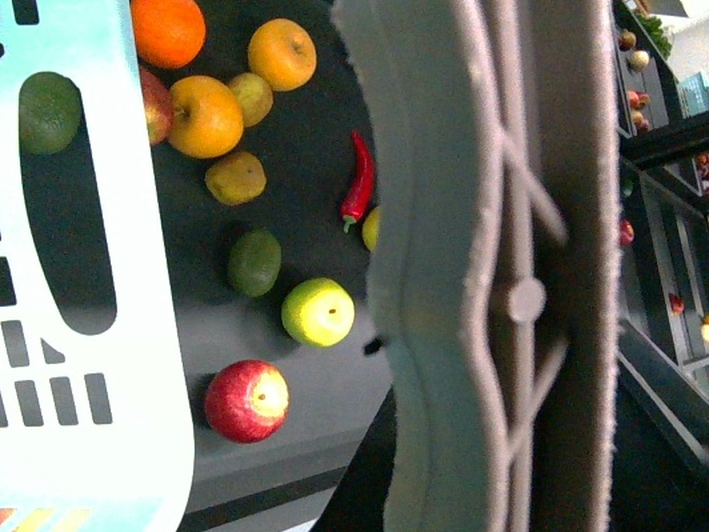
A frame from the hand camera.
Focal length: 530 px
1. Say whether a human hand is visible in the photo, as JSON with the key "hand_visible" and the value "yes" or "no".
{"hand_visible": "no"}
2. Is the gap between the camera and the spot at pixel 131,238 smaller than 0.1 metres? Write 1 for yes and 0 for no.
0
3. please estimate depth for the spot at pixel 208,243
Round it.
0.56 metres
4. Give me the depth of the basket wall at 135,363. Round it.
0.23 metres
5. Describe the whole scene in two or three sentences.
Assorted fruit and a chili pepper are spread out on a dark surface, with a slotted plastic panel, like the side of a basket, along the left edge. A large ribbed gripper finger fills much of the view right of centre. More produce sits on dark shelves or trays in the background on the right.
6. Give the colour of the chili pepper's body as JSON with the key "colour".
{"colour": "red"}
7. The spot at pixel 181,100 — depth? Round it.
0.52 metres
